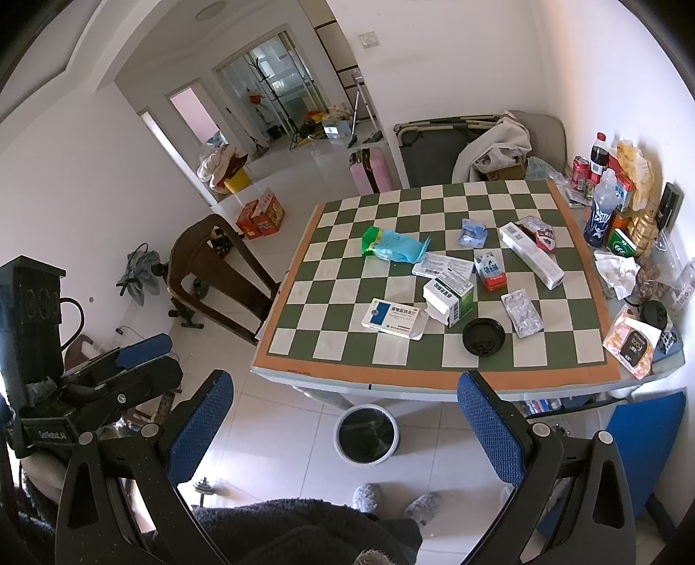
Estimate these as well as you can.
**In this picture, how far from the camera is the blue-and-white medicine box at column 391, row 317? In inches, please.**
23.4 in

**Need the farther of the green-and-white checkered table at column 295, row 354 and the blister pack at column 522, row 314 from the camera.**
The green-and-white checkered table

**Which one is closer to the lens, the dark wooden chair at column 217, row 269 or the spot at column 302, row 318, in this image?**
The spot at column 302, row 318

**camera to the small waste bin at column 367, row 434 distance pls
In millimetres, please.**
1005 mm

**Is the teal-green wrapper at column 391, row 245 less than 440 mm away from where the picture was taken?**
No

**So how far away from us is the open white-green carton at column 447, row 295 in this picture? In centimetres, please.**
49.2 cm

